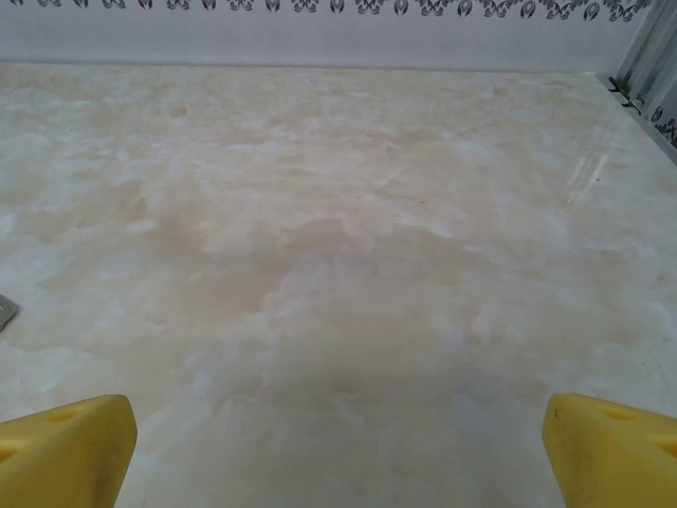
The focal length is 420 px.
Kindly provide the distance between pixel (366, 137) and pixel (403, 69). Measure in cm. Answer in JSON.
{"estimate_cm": 14.4}
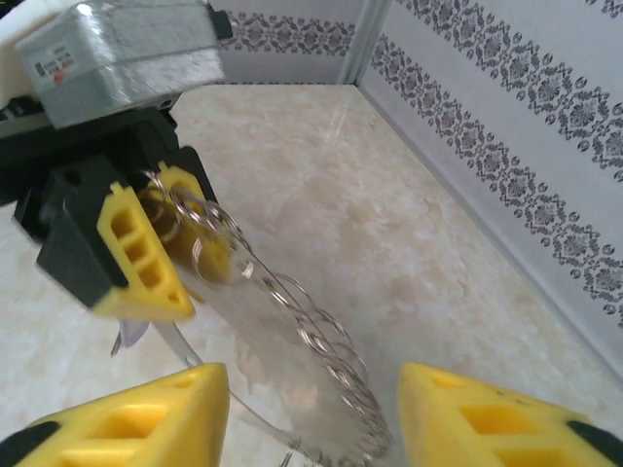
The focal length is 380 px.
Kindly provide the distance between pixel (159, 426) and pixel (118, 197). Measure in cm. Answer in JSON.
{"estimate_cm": 10.3}
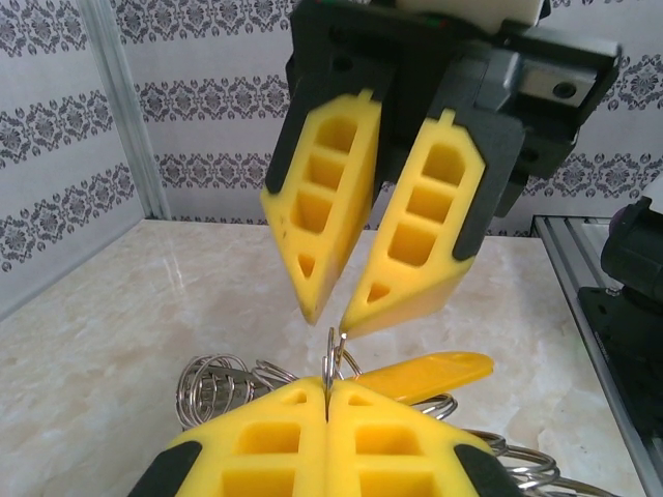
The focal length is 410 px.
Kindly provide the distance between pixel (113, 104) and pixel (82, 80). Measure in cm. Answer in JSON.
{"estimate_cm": 6.7}
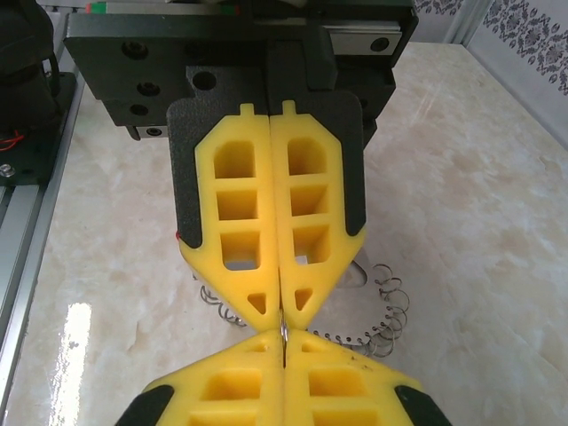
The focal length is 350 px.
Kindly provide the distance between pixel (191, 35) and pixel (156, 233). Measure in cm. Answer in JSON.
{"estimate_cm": 27.9}
